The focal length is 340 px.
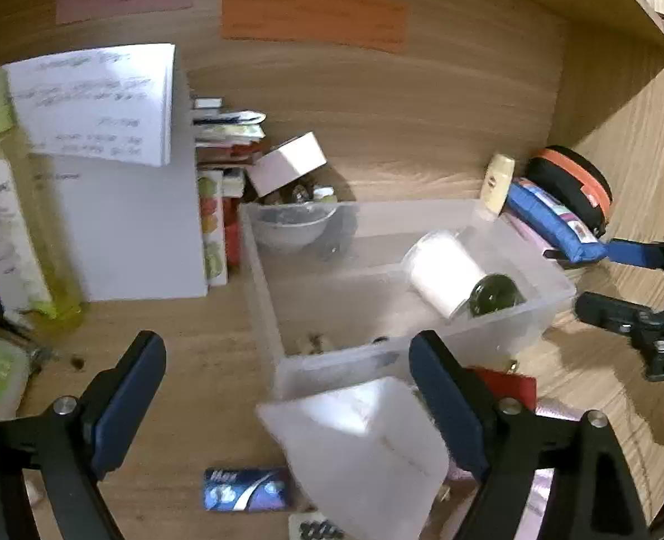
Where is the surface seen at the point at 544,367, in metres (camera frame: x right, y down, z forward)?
(0.200, 0.093, 0.266)

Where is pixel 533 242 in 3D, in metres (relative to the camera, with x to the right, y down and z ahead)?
(0.287, -0.032, 0.424)

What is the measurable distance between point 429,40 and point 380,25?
68 mm

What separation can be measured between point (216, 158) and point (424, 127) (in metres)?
0.286

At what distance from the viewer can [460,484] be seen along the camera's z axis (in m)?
0.174

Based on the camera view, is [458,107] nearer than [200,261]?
No

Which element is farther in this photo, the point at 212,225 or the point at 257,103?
the point at 257,103

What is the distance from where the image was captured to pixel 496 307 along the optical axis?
235 millimetres

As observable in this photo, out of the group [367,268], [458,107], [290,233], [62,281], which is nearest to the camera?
[62,281]

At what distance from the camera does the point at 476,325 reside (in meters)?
0.198

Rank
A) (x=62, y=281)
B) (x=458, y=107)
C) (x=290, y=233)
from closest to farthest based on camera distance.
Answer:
(x=62, y=281), (x=290, y=233), (x=458, y=107)

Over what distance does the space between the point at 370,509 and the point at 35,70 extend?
29.6cm

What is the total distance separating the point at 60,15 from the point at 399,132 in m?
0.414

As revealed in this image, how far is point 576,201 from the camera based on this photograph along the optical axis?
0.385 m

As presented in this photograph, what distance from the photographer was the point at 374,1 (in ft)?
0.940

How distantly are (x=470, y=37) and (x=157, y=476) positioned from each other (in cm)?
53.7

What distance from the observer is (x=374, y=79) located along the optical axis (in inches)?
13.57

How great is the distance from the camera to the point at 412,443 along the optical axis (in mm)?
156

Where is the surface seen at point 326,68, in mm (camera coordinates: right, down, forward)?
(-1, -214, 321)

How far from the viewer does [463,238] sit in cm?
37.5

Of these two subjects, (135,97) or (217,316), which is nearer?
(135,97)

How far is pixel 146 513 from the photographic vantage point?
13.8 centimetres

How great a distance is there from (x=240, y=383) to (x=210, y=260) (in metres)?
0.115
